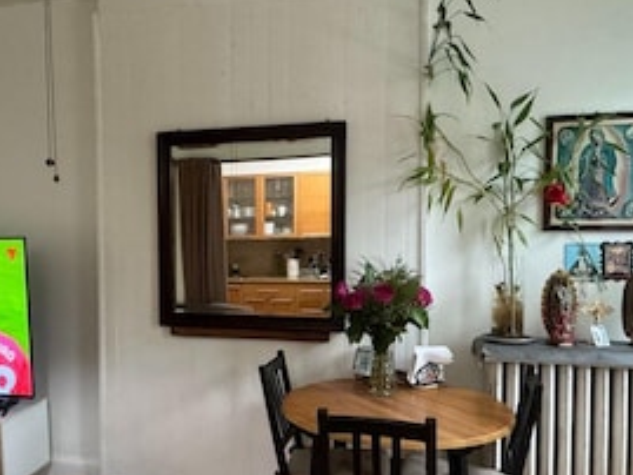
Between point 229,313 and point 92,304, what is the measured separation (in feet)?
2.61

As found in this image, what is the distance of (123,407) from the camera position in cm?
297

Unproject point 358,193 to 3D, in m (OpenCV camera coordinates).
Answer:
(0.15, -0.19, 2.84)

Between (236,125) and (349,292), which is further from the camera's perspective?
(236,125)

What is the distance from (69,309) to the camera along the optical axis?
310 cm

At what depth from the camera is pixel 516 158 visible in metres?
2.83

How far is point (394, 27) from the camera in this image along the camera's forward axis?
9.33ft

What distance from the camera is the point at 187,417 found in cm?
293

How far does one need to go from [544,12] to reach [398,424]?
6.37ft

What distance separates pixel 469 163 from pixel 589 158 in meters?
0.45

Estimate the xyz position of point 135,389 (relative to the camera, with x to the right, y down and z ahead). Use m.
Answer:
(-0.94, 0.78, 2.96)

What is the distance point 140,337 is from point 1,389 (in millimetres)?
740

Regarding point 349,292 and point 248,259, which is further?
point 248,259

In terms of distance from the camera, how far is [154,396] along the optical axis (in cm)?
295

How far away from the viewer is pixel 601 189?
279 centimetres

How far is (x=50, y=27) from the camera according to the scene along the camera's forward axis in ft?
10.2

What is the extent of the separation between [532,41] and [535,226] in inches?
30.7

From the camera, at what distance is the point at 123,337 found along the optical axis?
297cm

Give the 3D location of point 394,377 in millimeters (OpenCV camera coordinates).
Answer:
(284, 582, 2590)

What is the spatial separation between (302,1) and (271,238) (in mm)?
1083

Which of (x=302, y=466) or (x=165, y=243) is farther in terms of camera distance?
(x=165, y=243)
